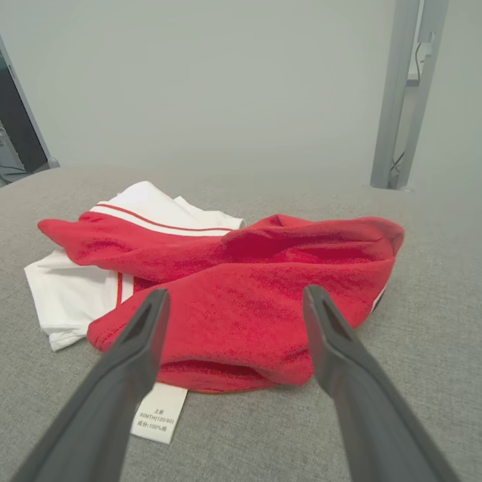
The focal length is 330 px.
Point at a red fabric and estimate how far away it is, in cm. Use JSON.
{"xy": [234, 276], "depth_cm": 19.3}
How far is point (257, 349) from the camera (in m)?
0.178
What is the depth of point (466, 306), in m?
0.224
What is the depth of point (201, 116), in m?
0.747
